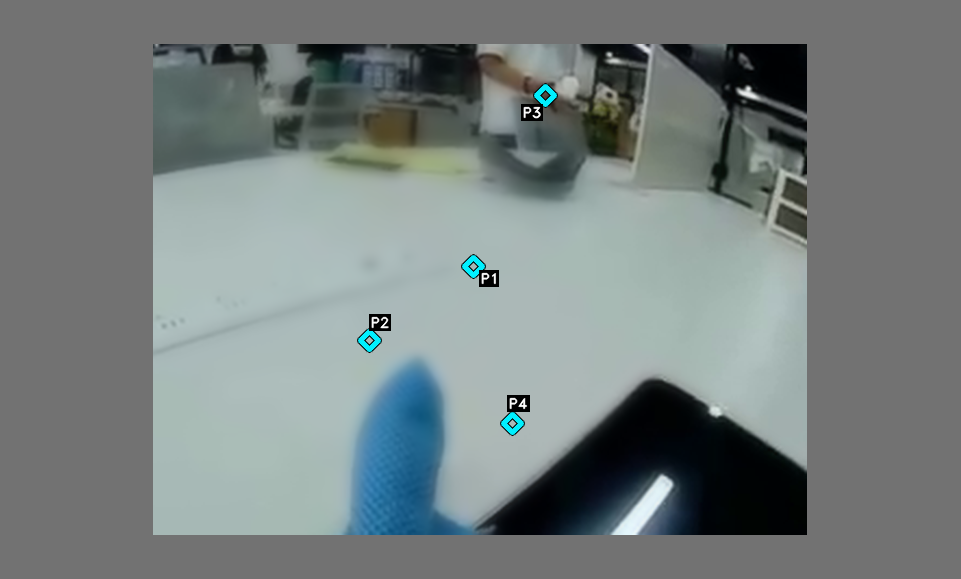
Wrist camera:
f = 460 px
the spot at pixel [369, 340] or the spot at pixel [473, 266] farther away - the spot at pixel [473, 266]
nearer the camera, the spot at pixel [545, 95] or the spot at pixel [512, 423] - the spot at pixel [512, 423]
